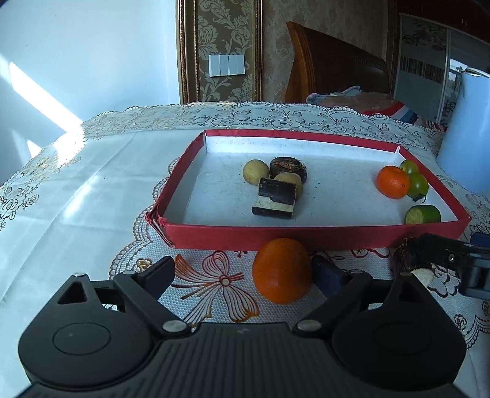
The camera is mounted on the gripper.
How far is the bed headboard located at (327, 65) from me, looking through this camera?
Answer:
I'd say 112.0 cm.
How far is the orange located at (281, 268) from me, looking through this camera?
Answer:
I'd say 12.0 cm.
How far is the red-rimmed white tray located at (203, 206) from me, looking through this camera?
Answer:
I'd say 22.8 cm.
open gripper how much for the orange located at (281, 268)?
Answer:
Looks like 3.5 cm.
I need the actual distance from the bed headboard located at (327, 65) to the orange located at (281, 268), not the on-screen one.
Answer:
My estimate is 140.2 cm.
